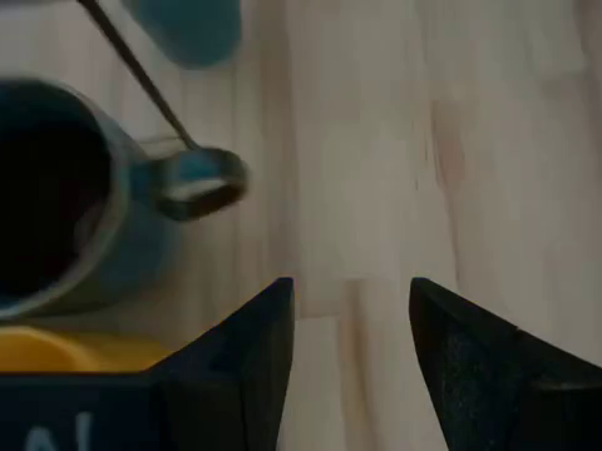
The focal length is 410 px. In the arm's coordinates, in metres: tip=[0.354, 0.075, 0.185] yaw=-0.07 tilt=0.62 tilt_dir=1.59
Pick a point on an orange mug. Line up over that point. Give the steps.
Orange mug: pixel (19, 355)
Spot straight below the gripper: (354, 326)
Offset right in the image ≈ -0.138 m
Offset up in the image ≈ -0.016 m
Image right, in the arm's axes = (cos(yaw), sin(yaw)) = (cos(-0.07), sin(-0.07)) = (0.998, -0.070)
Image up, in the arm's axes = (-sin(yaw), cos(yaw)) = (0.070, 0.998)
Move = offset right * image right + offset up * image up = -0.138 * (0.998, -0.070) + (-0.016) * (0.070, 0.998) = (-0.139, -0.006) m
Goal = tip + move = (0.354, 0.075) + (-0.139, -0.006) = (0.215, 0.069) m
Length of the move = sqrt((-0.139)^2 + (-0.006)^2) = 0.139 m
Already lined up (within 0.02 m)? 0.139 >= 0.02, so no
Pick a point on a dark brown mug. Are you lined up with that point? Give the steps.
Dark brown mug: pixel (13, 194)
Spot straight below the gripper: (354, 326)
Offset right in the image ≈ -0.166 m
Offset up in the image ≈ 0.058 m
Image right, in the arm's axes = (cos(yaw), sin(yaw)) = (cos(-0.07), sin(-0.07)) = (0.998, -0.070)
Image up, in the arm's axes = (-sin(yaw), cos(yaw)) = (0.070, 0.998)
Move = offset right * image right + offset up * image up = -0.166 * (0.998, -0.070) + 0.058 * (0.070, 0.998) = (-0.162, 0.070) m
Goal = tip + move = (0.354, 0.075) + (-0.162, 0.070) = (0.192, 0.145) m
Length of the move = sqrt((-0.162)^2 + 0.070^2) = 0.176 m
Lined up (within 0.02 m)? 0.176 >= 0.02, so no
